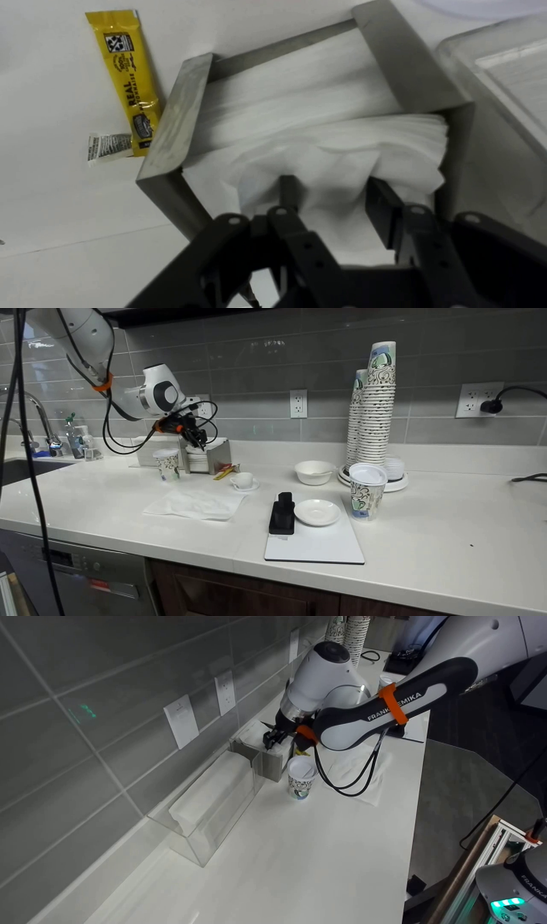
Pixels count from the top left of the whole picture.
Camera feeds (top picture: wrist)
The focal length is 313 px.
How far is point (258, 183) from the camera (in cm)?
15.2
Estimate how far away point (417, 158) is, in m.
0.139
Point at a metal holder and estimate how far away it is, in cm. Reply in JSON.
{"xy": [175, 122], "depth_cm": 16.3}
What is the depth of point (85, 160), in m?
0.277
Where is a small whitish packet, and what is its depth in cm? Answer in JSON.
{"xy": [108, 146], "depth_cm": 24.1}
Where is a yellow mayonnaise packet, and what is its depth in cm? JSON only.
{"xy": [129, 81], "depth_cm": 21.5}
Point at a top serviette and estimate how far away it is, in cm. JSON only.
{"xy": [337, 164], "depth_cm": 14.7}
